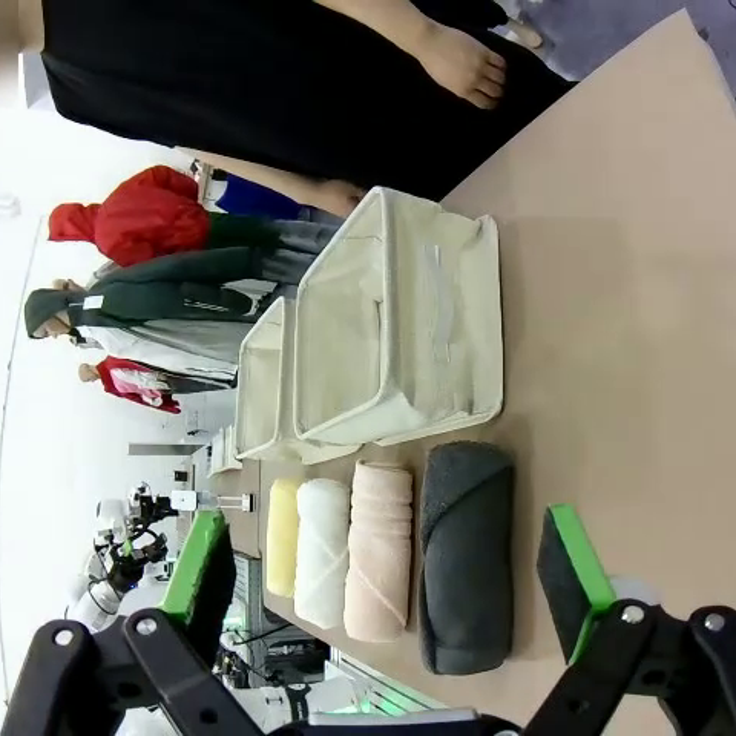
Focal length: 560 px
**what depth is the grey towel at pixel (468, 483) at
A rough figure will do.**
About 47 cm.

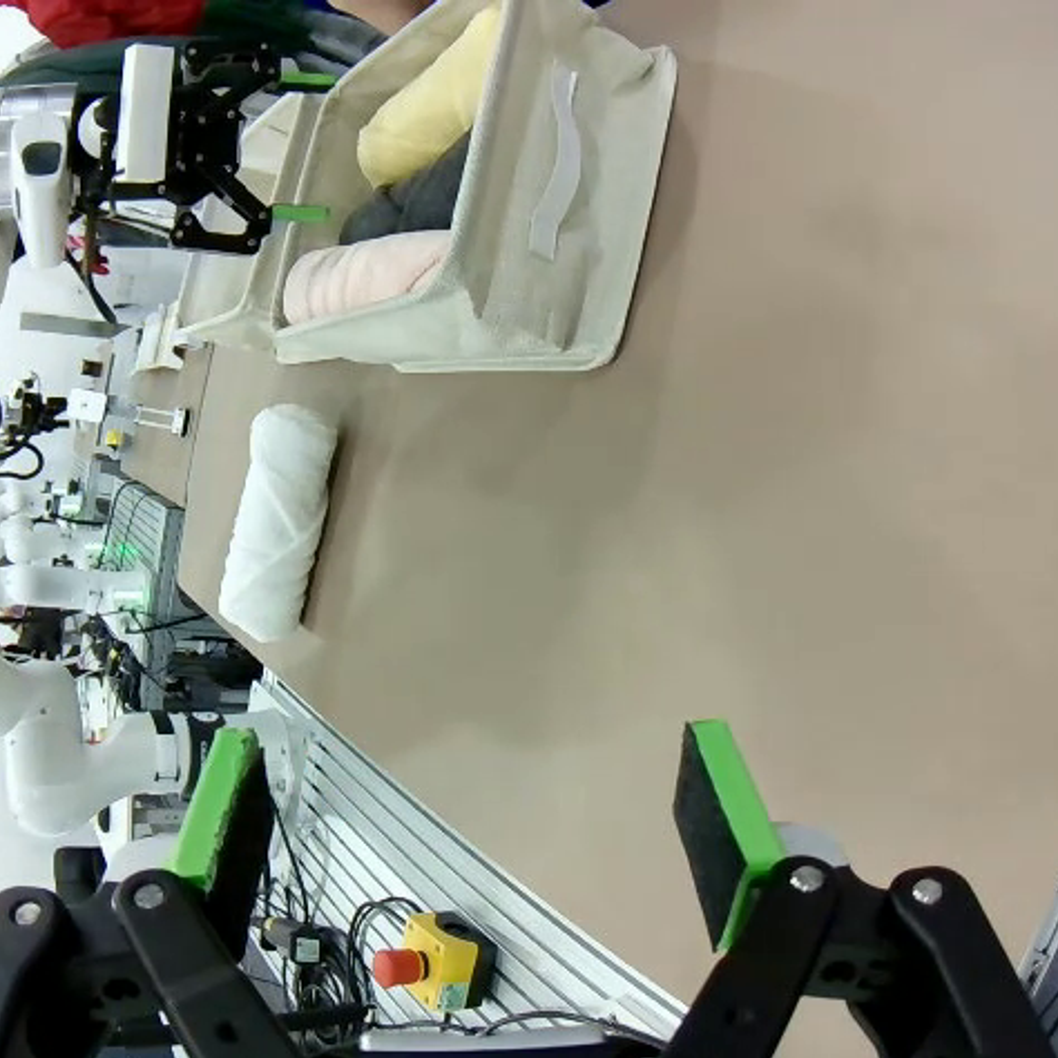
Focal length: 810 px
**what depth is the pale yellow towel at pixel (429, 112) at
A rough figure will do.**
About 49 cm.

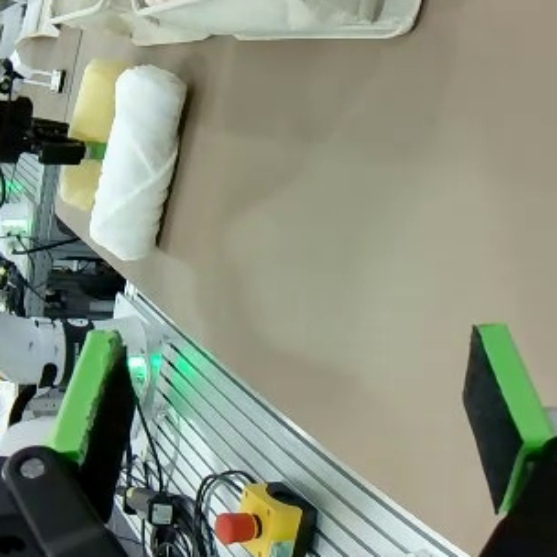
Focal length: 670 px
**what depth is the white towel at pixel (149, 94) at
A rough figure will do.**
About 70 cm.

